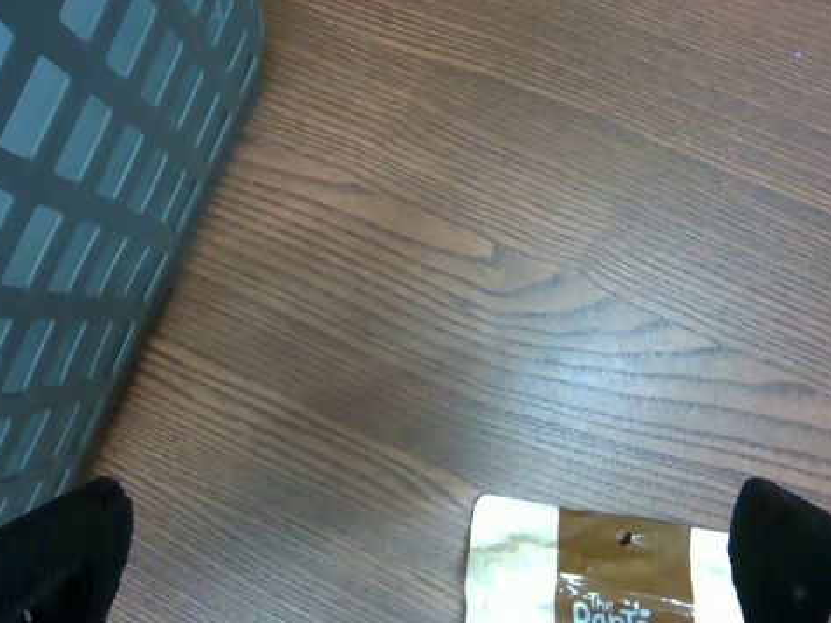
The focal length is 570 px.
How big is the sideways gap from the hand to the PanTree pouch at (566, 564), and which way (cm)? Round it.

right by 7

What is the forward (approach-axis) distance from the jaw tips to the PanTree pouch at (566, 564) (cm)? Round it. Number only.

13

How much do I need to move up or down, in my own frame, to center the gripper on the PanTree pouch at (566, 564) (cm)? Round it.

down by 17

